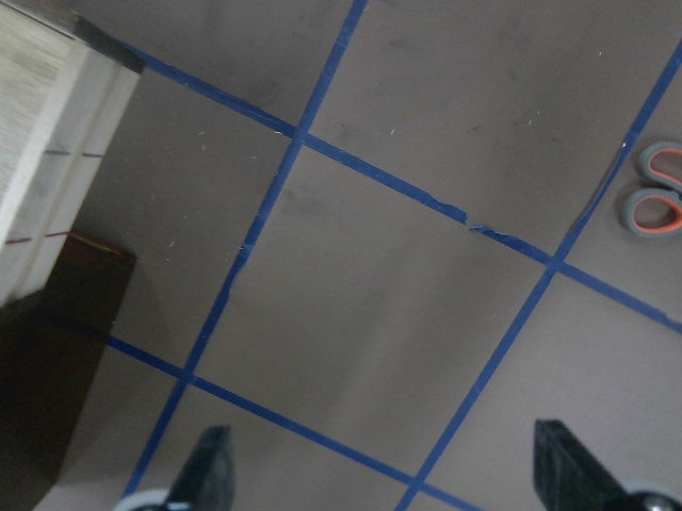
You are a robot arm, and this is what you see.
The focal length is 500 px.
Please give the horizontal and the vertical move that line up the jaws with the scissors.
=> Approximately 22.7 centimetres right and 11.0 centimetres up.
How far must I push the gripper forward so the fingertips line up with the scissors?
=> About 24.2 centimetres, forward only.
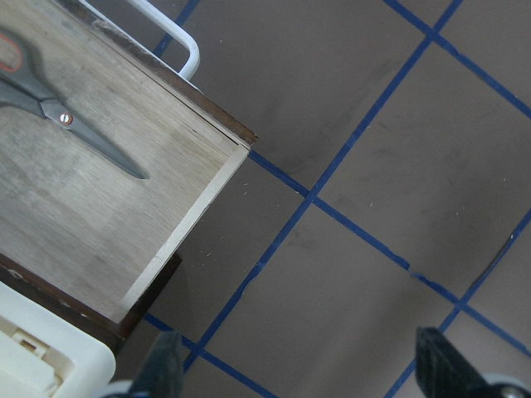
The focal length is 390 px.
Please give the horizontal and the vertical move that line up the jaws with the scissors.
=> Approximately 22.2 centimetres left and 13.2 centimetres up.
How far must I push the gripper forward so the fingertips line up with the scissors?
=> About 17.9 centimetres, forward only.
